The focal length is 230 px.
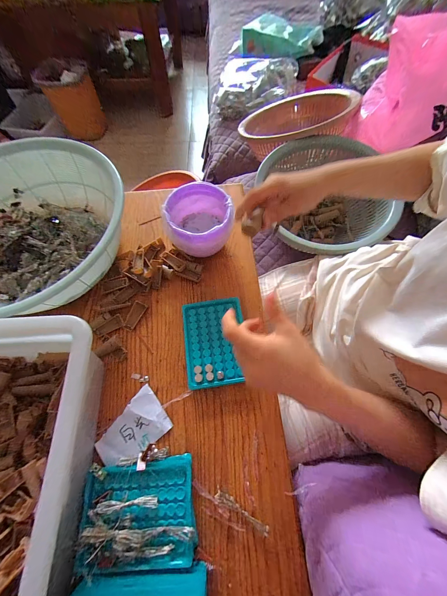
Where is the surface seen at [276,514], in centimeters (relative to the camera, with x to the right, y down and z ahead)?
(6.7, 27.3, 29.0)

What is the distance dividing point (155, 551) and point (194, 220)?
469 mm

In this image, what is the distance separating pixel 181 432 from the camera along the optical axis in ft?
1.073

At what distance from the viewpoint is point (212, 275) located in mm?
423

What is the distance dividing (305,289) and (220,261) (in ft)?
0.535

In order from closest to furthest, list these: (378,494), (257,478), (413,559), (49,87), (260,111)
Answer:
(413,559) → (378,494) → (257,478) → (260,111) → (49,87)

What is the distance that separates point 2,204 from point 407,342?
0.670m

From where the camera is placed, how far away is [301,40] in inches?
28.73

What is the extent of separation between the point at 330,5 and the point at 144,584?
5.083 feet

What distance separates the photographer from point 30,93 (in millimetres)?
1229

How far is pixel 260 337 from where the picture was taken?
0.239 m

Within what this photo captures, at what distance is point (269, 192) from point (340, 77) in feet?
2.577

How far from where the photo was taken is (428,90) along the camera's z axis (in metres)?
0.443

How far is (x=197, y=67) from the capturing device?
62.98 inches

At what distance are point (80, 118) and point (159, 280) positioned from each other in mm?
1494

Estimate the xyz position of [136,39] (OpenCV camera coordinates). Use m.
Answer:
(-0.481, -1.436, 1.277)

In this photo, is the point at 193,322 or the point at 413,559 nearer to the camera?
the point at 413,559

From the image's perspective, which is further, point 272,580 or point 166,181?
point 166,181

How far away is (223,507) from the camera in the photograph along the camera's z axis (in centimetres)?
28.8

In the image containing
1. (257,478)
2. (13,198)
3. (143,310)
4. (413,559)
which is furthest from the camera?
(13,198)

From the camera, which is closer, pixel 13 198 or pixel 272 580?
pixel 272 580

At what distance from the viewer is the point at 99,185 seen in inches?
16.91

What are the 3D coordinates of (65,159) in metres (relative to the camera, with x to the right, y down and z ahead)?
(-0.285, -0.250, 0.415)
